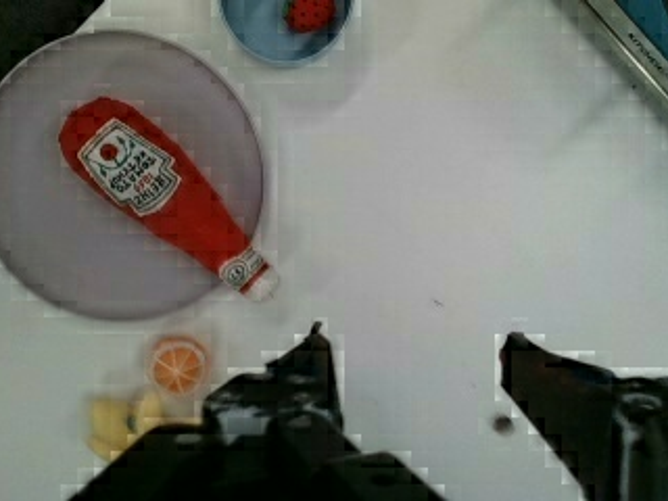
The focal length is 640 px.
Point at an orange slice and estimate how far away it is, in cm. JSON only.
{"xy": [178, 364], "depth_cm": 54.4}
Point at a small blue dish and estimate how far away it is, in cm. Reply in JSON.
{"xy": [261, 36], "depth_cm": 54.4}
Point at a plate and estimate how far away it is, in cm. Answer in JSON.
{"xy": [32, 251], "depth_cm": 53.9}
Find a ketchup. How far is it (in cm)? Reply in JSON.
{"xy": [161, 197], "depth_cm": 50.5}
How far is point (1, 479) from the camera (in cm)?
54.4
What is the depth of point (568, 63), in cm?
54.8
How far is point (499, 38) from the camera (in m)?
0.550
